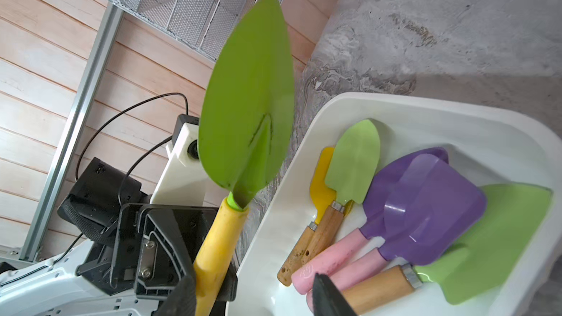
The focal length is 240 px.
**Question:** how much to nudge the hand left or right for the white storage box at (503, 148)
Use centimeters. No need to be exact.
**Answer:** right 18

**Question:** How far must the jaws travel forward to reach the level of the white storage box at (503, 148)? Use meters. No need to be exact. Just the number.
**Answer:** 0.09

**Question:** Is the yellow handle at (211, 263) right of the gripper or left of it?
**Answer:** left

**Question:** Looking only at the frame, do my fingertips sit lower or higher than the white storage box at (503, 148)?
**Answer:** lower

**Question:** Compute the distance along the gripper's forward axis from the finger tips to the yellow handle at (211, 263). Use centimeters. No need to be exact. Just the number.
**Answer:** 4

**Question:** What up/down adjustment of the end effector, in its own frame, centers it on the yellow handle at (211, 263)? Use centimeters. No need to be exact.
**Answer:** down 3

